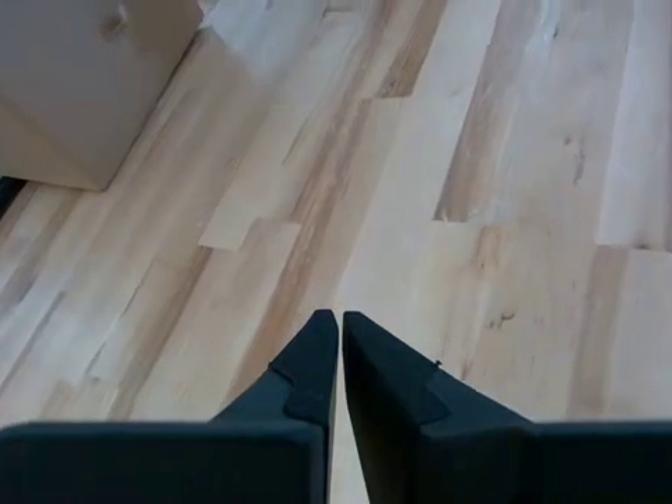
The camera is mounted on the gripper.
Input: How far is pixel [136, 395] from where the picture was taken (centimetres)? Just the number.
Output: 30.4
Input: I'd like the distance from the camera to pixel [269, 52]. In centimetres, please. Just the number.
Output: 46.5
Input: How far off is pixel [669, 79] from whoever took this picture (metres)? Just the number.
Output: 0.287
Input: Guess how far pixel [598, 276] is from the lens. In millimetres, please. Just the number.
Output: 242
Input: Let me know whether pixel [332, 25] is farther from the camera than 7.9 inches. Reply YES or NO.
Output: YES
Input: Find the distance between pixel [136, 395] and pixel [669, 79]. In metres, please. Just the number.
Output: 0.395
